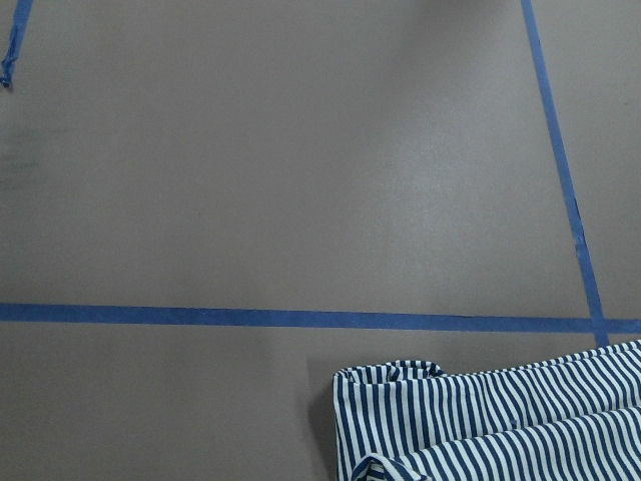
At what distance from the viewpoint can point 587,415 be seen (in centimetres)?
27.5

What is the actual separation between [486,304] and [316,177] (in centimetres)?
14.0

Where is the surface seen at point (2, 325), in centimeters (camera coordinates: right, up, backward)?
(-17.7, -4.5, -25.7)

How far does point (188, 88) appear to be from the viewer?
0.329 metres

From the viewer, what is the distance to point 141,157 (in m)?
0.305

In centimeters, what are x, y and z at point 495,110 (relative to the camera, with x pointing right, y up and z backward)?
(13.5, 10.3, -36.1)

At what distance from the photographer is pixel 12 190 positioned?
28.5 centimetres

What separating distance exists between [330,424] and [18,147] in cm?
25.8

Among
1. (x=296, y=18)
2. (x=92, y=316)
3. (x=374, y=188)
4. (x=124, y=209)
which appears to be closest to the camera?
(x=92, y=316)

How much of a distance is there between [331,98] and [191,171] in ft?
0.380

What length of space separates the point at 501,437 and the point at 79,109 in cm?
33.2

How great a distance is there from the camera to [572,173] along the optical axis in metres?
0.351

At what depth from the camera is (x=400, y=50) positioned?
0.369m

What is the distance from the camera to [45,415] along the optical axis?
24.5 centimetres

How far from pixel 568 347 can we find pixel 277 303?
0.623 feet

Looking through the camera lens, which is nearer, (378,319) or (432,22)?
(378,319)

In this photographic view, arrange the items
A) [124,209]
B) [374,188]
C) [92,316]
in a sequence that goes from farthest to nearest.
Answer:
[374,188], [124,209], [92,316]

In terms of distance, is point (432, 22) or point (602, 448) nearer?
point (602, 448)

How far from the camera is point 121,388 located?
255 mm

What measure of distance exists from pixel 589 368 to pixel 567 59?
10.12 inches

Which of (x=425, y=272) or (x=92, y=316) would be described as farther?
(x=425, y=272)

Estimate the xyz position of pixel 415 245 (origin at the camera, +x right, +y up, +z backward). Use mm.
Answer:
(63, -1, -311)

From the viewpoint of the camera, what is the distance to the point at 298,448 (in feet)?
0.844
